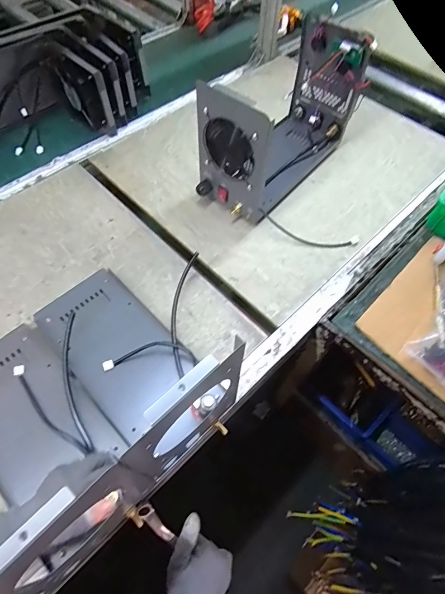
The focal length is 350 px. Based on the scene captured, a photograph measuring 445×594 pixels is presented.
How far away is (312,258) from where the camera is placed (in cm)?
70.3

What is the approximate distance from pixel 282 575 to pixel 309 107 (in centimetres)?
131.2

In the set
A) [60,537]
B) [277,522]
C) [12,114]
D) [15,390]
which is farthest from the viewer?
[277,522]

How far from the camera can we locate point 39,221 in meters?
0.74

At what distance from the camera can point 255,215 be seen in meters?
0.72

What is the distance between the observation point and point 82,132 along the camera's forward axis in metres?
0.88

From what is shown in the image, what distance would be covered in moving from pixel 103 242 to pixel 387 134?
29.96 inches

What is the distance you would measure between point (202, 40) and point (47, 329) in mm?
1055

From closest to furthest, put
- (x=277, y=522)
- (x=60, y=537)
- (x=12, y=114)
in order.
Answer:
(x=60, y=537) → (x=12, y=114) → (x=277, y=522)

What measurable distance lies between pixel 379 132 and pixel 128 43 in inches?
26.27

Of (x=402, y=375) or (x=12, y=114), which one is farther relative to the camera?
(x=12, y=114)

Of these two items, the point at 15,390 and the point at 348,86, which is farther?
the point at 348,86

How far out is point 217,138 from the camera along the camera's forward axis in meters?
0.63

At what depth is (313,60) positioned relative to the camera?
765 millimetres

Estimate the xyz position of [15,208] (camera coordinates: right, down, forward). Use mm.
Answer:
(-451, -192, 760)

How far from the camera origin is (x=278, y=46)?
1100mm

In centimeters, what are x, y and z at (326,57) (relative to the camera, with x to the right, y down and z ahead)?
(22.0, -50.4, 73.7)

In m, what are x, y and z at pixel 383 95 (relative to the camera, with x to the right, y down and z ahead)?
(0.479, -0.599, 1.041)

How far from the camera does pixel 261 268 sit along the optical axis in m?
0.68

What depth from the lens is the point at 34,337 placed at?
0.59m

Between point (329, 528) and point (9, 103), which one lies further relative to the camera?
point (9, 103)

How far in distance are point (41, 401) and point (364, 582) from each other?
61.3cm

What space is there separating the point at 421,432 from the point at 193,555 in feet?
2.25
